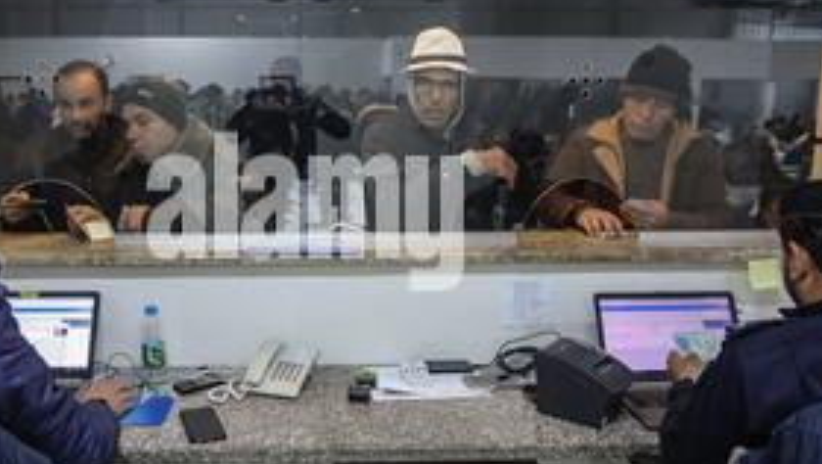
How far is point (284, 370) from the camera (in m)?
1.863
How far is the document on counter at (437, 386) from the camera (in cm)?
183.9
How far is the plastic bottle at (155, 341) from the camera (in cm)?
195.6
